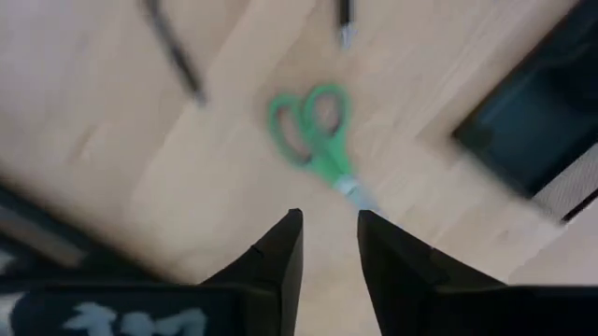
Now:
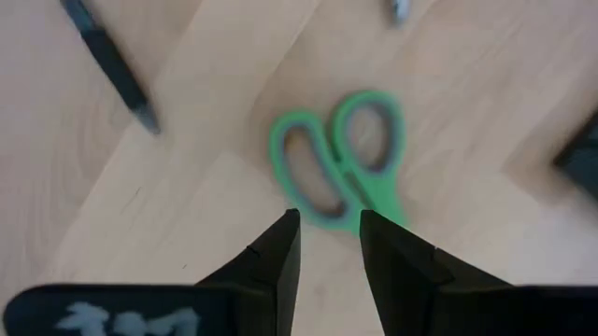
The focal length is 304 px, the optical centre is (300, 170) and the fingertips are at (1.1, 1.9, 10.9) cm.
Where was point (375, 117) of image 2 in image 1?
[332, 102]
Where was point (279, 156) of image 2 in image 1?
[273, 124]
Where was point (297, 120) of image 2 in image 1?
[283, 103]
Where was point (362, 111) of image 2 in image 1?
[324, 98]
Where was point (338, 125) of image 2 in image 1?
[309, 106]
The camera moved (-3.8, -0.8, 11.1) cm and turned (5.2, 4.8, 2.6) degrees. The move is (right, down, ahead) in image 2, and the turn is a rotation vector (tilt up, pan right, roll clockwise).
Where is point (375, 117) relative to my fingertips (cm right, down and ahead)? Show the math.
Same point in image 1: (332, 102)
Lens distortion: small
Without the rotation = (332, 102) rotated by (-5.2, -4.8, -2.6) degrees = (304, 130)
Shift in x = 304 - 375 = -71 px
Pixels from centre = 304 - 300 = 4 px
Depth = (focal length * move right - pixels from centre * move ahead) / shift = (304 * (-3.8) - 4 * 11.1) / (-71) = (-1155.2 - 44.4) / (-71) = -1199.6 / (-71) = 16.9 cm
Right of the camera = (x - centre x) * depth / focal length = (375 - 300) * 16.9 / 304 = 4.2 cm
Down from the camera = (y - centre y) * depth / focal length = (117 - 170) * 16.9 / 304 = -2.9 cm
From the fingertips = (right, down, depth) - fingertips = (4.2, -2.9, 16.9) - (1.1, 1.9, 10.9) = (3.1, -4.8, 6.0) cm
If I closed now, would that point be between the fingertips? no
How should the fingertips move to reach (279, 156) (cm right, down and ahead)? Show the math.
Same point in image 1: (273, 124)
Lens distortion: small
Without the rotation = (273, 124) rotated by (-5.2, -4.8, -2.6) degrees = (246, 153)
Shift in x = 246 - 279 = -33 px
Pixels from centre = 246 - 300 = -54 px
Depth = (focal length * move right - pixels from centre * move ahead) / shift = (304 * (-3.8) - (-54) * 11.1) / (-33) = (-1155.2 - (-599.4)) / (-33) = -555.8 / (-33) = 16.8 cm
Right of the camera = (x - centre x) * depth / focal length = (279 - 300) * 16.8 / 304 = -1.2 cm
Down from the camera = (y - centre y) * depth / focal length = (156 - 170) * 16.8 / 304 = -0.8 cm
From the fingertips = (right, down, depth) - fingertips = (-1.2, -0.8, 16.8) - (1.1, 1.9, 10.9) = (-2.3, -2.7, 5.9) cm
If I closed now, would that point be between the fingertips? no
